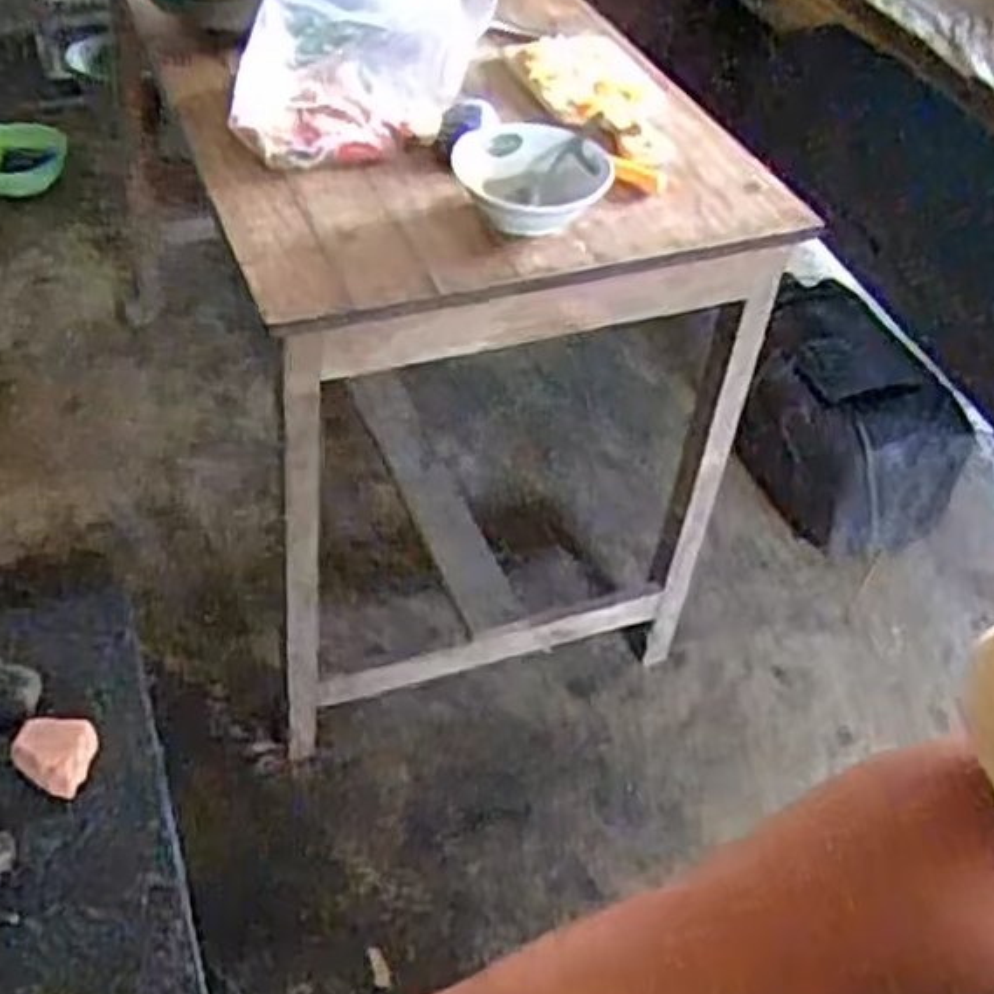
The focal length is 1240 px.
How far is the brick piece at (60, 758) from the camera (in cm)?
107.1
